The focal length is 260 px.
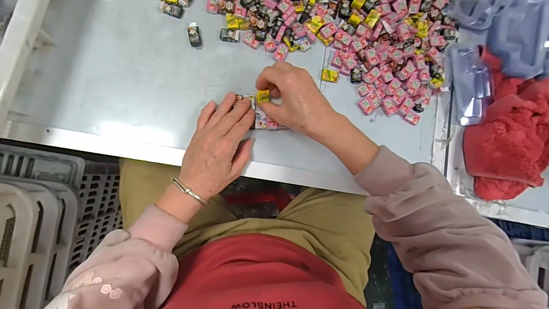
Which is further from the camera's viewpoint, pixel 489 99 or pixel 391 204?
pixel 489 99

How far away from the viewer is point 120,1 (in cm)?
38.4

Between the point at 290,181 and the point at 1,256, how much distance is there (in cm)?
41.9

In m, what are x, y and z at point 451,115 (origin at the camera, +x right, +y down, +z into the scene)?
(0.310, -0.067, 0.456)

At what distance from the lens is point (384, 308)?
1.047 metres

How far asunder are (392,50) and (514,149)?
0.782 feet

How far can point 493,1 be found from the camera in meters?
0.448

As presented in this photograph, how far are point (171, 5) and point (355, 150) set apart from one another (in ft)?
1.115

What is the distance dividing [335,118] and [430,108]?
0.227 m

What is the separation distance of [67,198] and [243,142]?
1.229 feet

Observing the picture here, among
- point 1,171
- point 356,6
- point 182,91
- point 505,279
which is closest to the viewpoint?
point 505,279

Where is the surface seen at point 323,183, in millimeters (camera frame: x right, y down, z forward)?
(75, 44, 400)

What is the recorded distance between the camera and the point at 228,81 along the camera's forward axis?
1.311ft

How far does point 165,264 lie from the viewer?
0.298 m

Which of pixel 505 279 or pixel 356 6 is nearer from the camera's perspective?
pixel 505 279

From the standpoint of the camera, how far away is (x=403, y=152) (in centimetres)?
44.0

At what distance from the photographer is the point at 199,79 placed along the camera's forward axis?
392 millimetres

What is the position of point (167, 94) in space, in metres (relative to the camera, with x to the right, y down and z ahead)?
(-0.156, -0.088, 0.382)

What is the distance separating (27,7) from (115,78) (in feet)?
0.361

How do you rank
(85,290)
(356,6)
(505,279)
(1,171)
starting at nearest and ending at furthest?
(505,279)
(85,290)
(356,6)
(1,171)

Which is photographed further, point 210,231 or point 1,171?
point 1,171

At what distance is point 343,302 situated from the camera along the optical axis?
24.8 centimetres

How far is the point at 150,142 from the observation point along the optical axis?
0.379m
